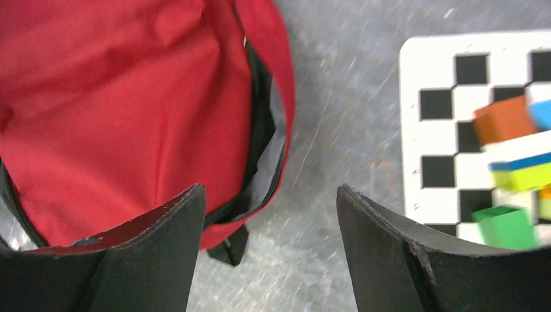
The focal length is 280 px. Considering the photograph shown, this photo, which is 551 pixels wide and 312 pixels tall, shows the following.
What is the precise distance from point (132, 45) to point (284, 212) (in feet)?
0.743

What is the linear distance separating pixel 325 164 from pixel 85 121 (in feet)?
0.812

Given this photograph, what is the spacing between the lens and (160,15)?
247mm

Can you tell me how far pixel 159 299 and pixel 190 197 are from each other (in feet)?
0.137

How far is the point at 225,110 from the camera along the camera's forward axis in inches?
10.50

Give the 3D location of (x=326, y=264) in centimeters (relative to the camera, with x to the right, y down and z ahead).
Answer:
(5.8, 12.0, 31.2)

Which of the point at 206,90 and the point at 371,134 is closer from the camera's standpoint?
the point at 206,90

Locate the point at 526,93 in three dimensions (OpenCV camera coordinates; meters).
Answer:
(0.269, -0.067, 0.296)

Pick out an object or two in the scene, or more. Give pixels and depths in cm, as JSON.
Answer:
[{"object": "coloured plastic toy blocks", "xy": [503, 120], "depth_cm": 26.9}]

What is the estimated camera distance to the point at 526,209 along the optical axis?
262mm

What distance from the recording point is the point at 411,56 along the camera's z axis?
31.3 centimetres

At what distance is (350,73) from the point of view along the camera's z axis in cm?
32.2

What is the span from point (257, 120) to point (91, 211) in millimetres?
178

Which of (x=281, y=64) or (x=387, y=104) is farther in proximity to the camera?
(x=387, y=104)

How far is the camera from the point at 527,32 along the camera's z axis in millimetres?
300

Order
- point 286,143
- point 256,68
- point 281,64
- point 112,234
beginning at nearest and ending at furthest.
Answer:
point 112,234 < point 286,143 < point 281,64 < point 256,68

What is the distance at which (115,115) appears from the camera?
0.264m

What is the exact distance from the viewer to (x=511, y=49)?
0.301 m
